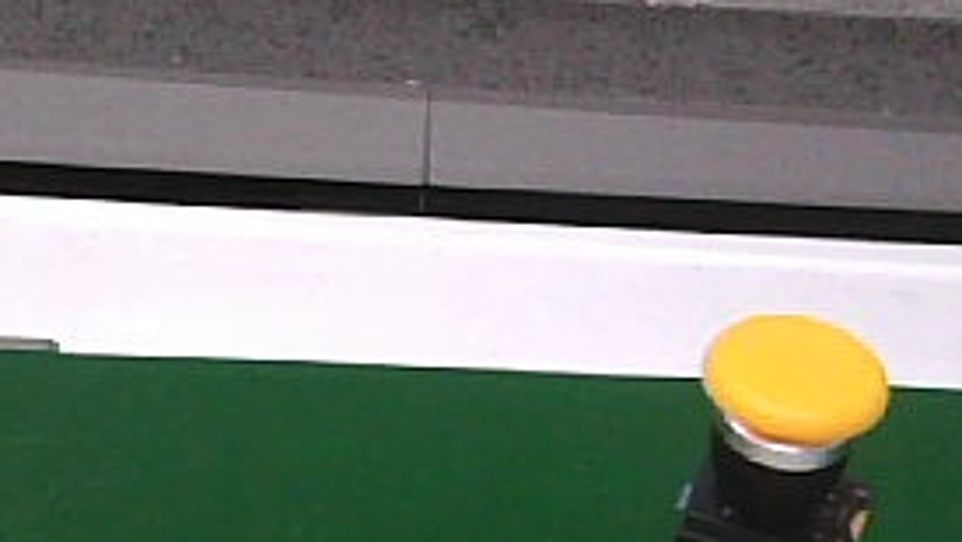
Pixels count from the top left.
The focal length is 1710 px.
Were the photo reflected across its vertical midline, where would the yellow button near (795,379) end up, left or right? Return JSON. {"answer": "left"}
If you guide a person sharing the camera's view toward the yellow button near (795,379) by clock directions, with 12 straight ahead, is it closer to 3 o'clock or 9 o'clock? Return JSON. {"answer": "3 o'clock"}
